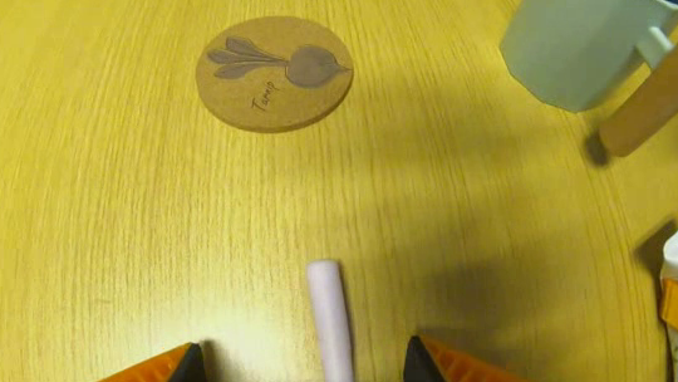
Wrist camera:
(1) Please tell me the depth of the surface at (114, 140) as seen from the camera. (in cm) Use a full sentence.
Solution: The camera sees the surface at (114, 140) at a depth of 18 cm.
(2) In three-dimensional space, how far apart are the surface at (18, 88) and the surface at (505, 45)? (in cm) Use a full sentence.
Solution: The vector from the surface at (18, 88) to the surface at (505, 45) has a length of 30 cm.
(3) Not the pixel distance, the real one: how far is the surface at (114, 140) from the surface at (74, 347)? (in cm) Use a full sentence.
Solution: The direct distance between the surface at (114, 140) and the surface at (74, 347) works out to 12 cm.
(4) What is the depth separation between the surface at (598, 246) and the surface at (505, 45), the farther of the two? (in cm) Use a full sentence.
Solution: The depth gap between the surface at (598, 246) and the farther surface at (505, 45) is 3 cm.
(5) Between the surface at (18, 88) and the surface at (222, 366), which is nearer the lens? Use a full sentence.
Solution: Between the surface at (18, 88) and the surface at (222, 366), the nearer to the camera turns out to be the surface at (222, 366).
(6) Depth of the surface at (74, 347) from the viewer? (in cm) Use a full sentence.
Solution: The z-distance from the camera to the surface at (74, 347) is 13 cm.
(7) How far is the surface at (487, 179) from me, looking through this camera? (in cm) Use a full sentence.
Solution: Along the camera's viewing axis, the surface at (487, 179) is 18 cm out.
